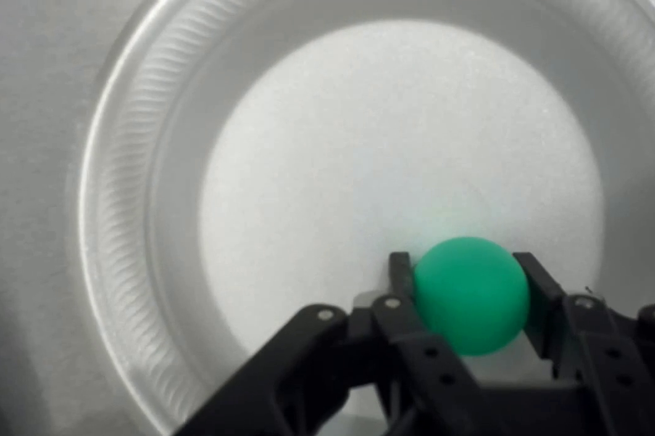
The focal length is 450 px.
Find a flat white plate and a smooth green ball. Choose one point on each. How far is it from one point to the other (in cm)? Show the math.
Flat white plate: at (324, 141), depth: about 17.3 cm
Smooth green ball: at (471, 295), depth: about 13.6 cm
Difference in the image plane: about 7.2 cm
Depth difference = 17.3 - 13.6 = 3.7 cm
Distance = sqrt(difference in the image plane^2 + depth difference^2) = sqrt(7.2^2 + 3.7^2) = 8.1 cm
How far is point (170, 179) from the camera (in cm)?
16.8
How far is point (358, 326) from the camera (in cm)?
12.4
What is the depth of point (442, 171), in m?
0.173
